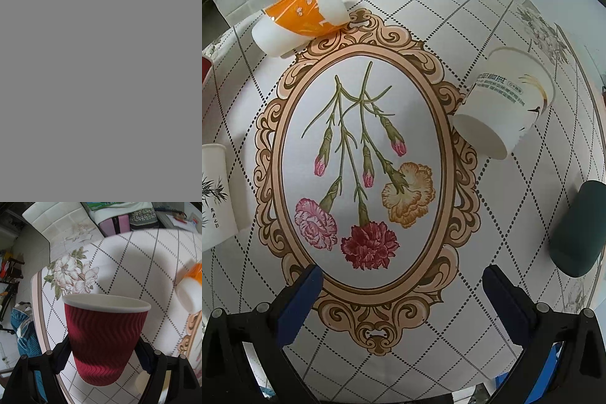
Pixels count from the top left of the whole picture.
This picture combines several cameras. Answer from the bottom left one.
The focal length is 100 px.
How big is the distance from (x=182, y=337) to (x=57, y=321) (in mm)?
280

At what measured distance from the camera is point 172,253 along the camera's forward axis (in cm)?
14.6

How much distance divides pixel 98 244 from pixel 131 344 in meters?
0.207

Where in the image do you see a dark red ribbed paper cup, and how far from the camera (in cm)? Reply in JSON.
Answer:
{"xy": [105, 338], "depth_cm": 6.5}

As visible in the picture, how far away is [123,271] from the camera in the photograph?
0.567 ft

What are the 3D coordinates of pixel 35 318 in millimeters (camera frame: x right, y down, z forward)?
(-189, 42, 226)

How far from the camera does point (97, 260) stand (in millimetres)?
187

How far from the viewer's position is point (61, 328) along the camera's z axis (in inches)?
7.91

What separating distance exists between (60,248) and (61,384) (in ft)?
2.619

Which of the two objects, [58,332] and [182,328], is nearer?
[182,328]

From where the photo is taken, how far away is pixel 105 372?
77 millimetres

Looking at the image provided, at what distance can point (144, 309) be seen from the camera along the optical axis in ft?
0.224

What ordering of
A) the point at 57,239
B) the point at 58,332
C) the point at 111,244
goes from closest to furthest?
the point at 111,244
the point at 58,332
the point at 57,239

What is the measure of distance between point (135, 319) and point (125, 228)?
795mm

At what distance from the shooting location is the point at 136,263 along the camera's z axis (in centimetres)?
16.7

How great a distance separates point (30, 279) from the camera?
4.153 ft

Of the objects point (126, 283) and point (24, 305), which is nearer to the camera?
point (126, 283)

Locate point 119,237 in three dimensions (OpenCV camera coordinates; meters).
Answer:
(0.041, -0.150, 0.178)
